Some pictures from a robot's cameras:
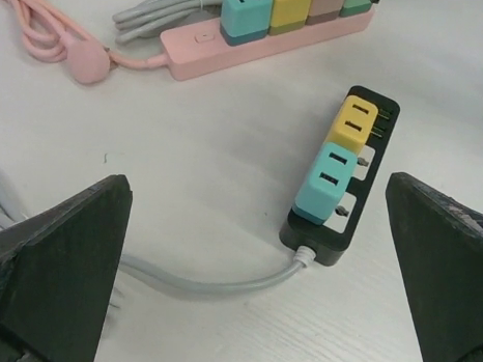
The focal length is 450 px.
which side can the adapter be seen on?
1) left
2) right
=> 2
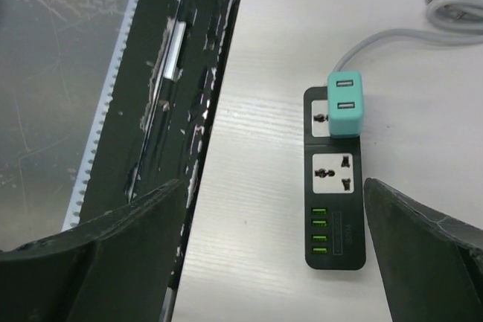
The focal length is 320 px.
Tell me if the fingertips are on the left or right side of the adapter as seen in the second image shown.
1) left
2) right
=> 1
